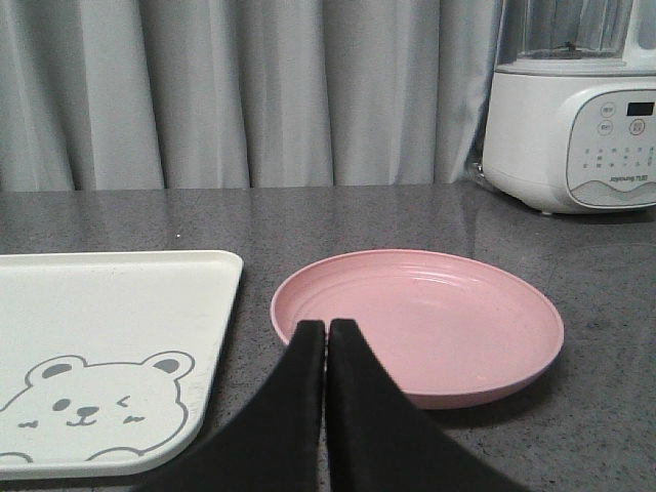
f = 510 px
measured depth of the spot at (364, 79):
29.4 inches
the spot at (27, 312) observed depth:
15.9 inches
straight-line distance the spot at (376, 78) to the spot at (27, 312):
21.3 inches
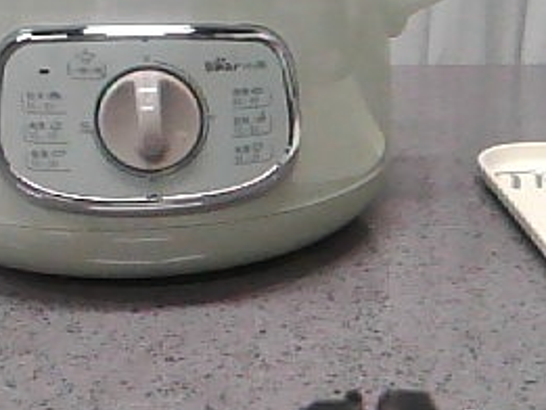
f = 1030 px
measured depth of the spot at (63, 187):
16.1 inches
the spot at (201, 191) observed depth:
16.3 inches
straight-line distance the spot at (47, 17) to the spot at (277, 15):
3.5 inches
